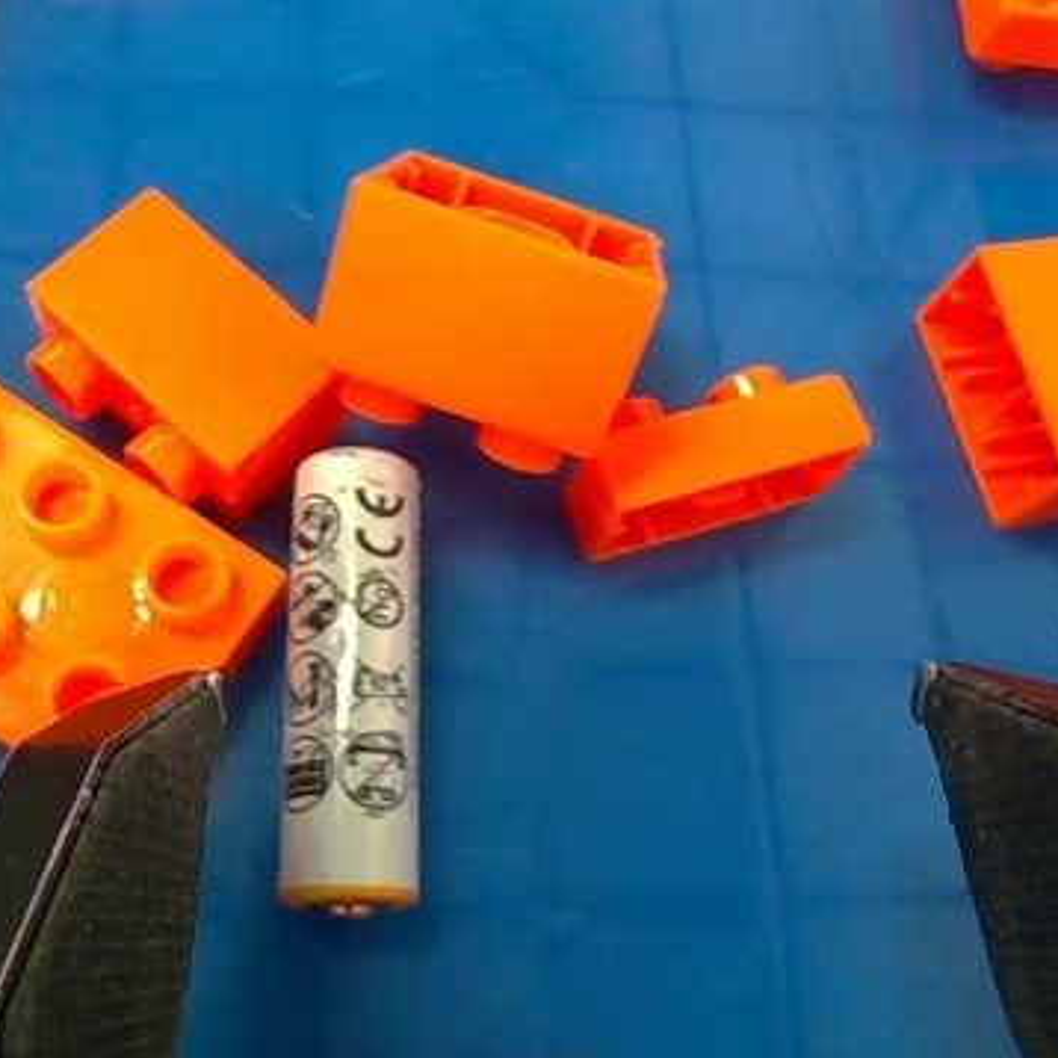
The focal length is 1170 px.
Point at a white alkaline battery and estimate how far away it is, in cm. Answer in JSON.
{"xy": [353, 666], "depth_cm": 11.9}
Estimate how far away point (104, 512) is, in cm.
11.8
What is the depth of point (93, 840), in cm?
7.1
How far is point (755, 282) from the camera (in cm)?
15.5
